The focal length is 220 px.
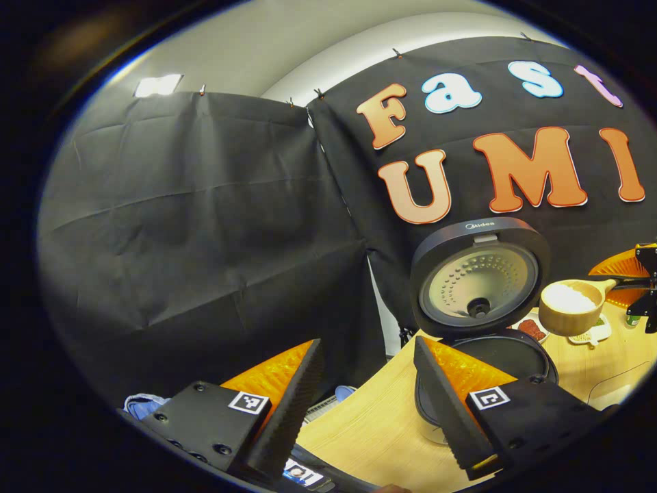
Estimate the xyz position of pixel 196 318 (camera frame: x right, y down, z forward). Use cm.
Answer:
(-37.4, 21.6, 49.4)

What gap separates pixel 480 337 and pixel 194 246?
0.744 metres

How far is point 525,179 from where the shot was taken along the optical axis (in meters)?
0.434

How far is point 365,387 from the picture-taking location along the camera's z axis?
440mm

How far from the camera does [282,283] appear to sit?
2.378ft

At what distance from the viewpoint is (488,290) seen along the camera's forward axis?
28.2cm

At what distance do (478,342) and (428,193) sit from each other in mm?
648

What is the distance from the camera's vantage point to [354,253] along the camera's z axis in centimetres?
102.6

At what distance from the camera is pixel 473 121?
508 mm

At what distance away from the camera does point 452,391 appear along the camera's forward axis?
63mm

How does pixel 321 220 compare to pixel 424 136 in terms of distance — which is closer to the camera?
pixel 424 136

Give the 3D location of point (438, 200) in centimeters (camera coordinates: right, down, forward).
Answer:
(41.2, -20.4, 73.6)

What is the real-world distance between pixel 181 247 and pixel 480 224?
68.0 cm

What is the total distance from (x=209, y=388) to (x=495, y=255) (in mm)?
337

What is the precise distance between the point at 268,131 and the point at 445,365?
1063 millimetres

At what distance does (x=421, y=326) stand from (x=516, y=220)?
266 mm

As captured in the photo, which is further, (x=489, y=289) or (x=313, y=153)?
(x=313, y=153)

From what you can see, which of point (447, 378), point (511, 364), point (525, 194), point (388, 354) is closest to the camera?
point (447, 378)

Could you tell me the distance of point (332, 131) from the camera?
3.351 feet

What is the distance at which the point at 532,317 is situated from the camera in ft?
1.389

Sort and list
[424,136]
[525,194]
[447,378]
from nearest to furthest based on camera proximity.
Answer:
[447,378] < [525,194] < [424,136]

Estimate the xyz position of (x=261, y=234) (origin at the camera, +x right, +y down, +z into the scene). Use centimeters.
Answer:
(-22.9, -4.6, 72.1)

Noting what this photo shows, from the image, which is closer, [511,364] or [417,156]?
[511,364]
